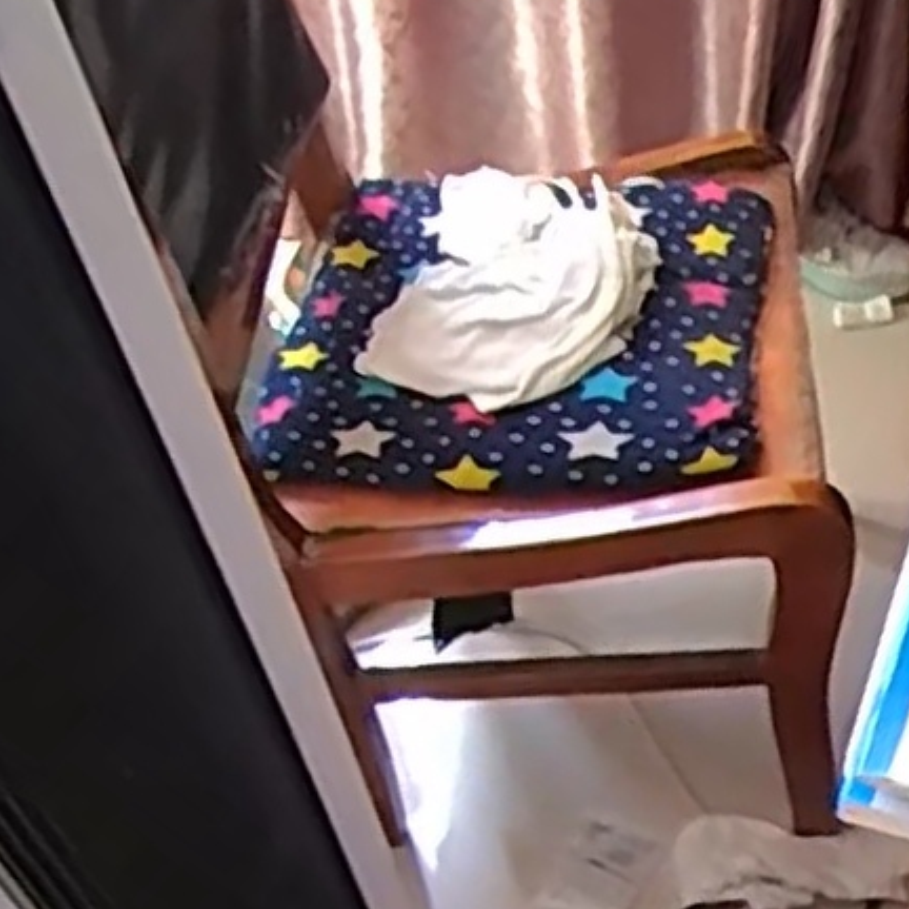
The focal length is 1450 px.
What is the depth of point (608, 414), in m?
1.12
